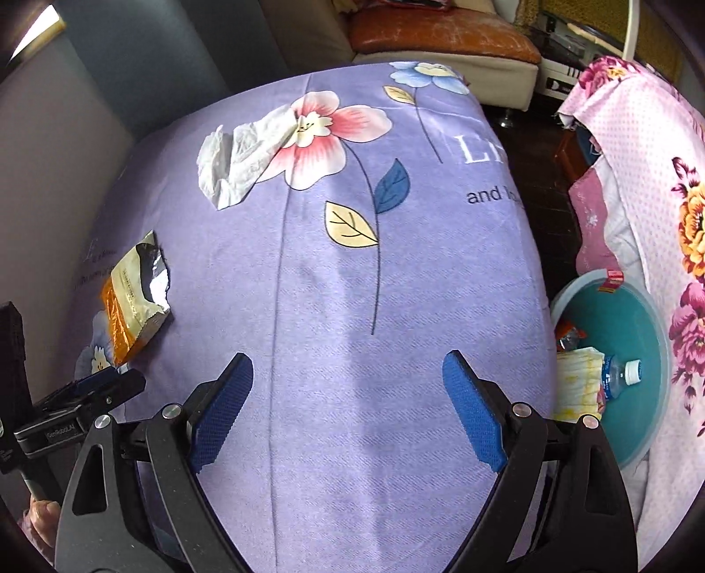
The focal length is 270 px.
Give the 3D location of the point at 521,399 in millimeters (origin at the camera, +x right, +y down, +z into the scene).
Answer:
(110, 73, 135)

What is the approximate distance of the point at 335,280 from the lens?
188 mm

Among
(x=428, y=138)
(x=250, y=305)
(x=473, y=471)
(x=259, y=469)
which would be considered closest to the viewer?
(x=473, y=471)

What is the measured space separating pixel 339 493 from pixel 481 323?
14.4 cm

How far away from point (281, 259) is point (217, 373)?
0.102 metres

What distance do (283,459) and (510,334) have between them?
171mm

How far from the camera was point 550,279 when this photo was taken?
633mm

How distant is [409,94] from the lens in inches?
10.06

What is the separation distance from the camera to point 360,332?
0.171 m

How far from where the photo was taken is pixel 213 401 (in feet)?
0.248

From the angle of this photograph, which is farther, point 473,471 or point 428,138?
point 428,138

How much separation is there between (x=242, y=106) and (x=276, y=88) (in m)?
0.058

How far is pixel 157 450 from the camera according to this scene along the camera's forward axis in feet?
0.158

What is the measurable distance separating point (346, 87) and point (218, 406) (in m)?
0.361

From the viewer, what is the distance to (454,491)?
12.3 cm

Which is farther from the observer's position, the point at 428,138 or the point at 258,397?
the point at 428,138

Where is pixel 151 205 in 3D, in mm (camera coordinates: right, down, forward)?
(-260, -103, 278)

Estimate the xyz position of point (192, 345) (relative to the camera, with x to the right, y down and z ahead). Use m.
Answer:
(-0.129, 0.051, 0.193)

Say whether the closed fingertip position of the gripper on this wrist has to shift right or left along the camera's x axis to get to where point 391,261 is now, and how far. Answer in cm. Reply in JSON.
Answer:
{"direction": "right", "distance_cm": 2.8}

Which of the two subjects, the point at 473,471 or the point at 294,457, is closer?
the point at 473,471

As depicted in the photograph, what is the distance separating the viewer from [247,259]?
211 mm

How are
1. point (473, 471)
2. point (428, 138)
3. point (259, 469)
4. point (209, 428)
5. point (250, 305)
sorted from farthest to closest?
point (428, 138)
point (250, 305)
point (259, 469)
point (473, 471)
point (209, 428)

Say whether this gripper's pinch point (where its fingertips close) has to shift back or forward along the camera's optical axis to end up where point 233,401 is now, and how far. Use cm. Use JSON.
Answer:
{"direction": "back", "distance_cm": 3.9}

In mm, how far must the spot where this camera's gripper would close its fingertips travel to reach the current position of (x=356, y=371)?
39

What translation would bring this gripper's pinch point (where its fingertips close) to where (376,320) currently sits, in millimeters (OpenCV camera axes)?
(17, -13, 43)

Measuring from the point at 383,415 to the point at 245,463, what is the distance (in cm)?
10.6

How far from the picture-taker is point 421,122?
0.232 meters
